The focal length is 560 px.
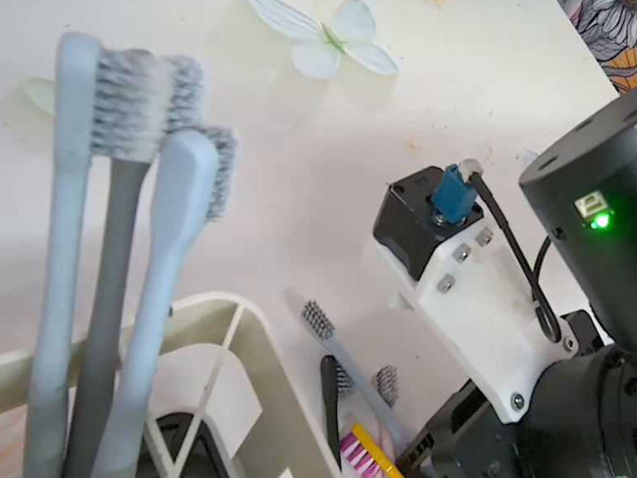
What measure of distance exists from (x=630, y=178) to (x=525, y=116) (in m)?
0.400

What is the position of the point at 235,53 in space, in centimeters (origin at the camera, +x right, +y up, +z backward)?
(-4.9, 11.7, -41.0)

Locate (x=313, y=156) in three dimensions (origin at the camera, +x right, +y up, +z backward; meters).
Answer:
(0.001, 0.050, -0.381)

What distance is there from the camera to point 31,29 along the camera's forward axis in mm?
369

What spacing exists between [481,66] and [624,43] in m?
0.260

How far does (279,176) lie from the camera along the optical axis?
364mm

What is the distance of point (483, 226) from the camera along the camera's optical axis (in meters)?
0.206

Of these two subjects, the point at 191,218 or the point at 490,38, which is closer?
the point at 191,218

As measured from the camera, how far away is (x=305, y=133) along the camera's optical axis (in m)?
0.390

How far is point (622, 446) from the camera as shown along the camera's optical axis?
0.154 m

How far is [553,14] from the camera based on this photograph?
60.5cm

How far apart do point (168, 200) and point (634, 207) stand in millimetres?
99

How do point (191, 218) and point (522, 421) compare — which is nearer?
point (191, 218)

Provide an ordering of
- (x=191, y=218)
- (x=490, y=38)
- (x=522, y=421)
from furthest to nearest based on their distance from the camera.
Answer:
(x=490, y=38)
(x=522, y=421)
(x=191, y=218)

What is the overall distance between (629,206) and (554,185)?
19mm

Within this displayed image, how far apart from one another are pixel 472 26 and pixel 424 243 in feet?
1.306

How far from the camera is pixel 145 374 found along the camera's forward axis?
147 millimetres

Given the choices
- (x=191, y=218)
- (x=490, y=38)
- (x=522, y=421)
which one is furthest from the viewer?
(x=490, y=38)

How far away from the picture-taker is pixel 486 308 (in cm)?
20.3

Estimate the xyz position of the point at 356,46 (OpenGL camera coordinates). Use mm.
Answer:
(34, 143, -456)

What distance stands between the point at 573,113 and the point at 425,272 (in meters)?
0.394

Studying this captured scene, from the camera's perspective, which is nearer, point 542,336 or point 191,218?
point 191,218

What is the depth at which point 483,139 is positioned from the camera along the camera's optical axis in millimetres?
446
